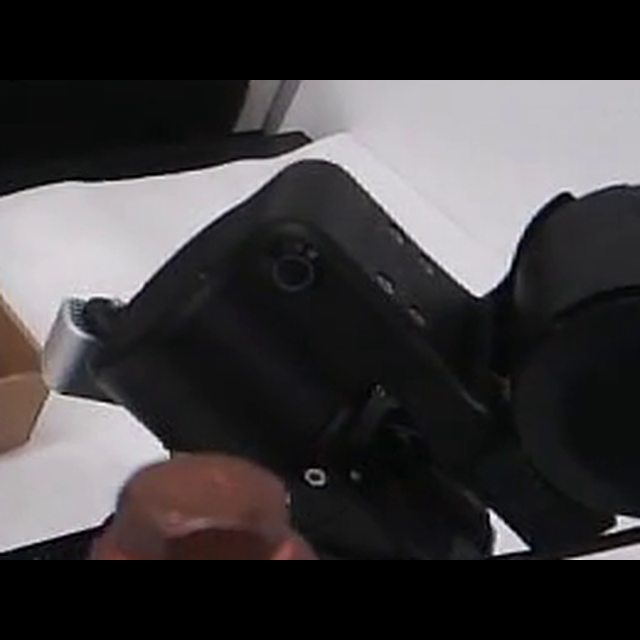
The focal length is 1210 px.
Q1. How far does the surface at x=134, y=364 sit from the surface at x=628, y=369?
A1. Close to 11 centimetres.

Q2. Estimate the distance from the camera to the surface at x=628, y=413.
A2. It's 27 centimetres away.

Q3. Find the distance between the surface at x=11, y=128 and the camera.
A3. The surface at x=11, y=128 sits about 77 centimetres away.

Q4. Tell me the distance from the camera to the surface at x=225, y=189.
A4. It's roughly 84 centimetres from the lens.

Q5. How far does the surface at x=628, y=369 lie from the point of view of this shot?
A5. 27 centimetres, roughly.

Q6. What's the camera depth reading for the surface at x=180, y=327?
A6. 28 centimetres, roughly.

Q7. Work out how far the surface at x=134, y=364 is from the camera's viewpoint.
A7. It's roughly 28 centimetres from the lens.

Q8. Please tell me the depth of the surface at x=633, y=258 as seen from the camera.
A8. Roughly 27 centimetres from the viewpoint.

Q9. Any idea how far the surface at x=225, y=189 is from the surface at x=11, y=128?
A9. Roughly 15 centimetres in a straight line.

